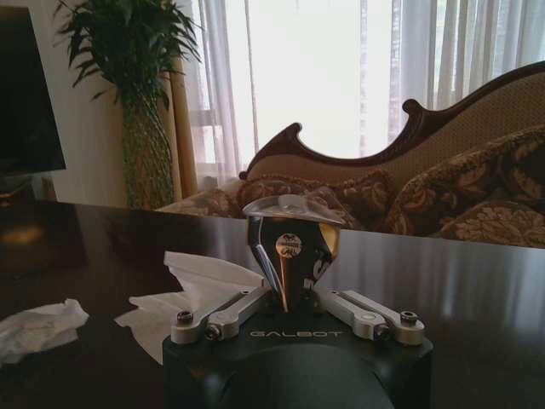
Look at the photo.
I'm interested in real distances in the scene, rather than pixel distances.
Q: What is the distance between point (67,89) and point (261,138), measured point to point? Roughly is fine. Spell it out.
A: One hundred forty-three centimetres.
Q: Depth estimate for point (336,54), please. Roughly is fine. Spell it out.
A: Two hundred nine centimetres.
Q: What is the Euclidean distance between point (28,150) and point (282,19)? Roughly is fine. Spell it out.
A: One hundred eighty-one centimetres.
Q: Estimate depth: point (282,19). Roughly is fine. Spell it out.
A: Two hundred seventeen centimetres.
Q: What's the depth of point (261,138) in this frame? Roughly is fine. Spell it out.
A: Two hundred forty-six centimetres.
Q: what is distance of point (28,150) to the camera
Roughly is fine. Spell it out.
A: Two hundred three centimetres.
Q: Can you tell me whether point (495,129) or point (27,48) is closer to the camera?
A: Point (495,129).
